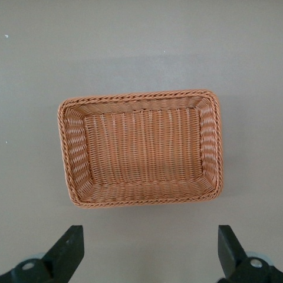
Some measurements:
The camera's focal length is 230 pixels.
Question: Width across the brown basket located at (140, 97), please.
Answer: 241 millimeters.

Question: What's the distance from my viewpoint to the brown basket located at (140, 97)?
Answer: 477 millimeters.

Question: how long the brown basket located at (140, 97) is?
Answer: 341 millimeters.

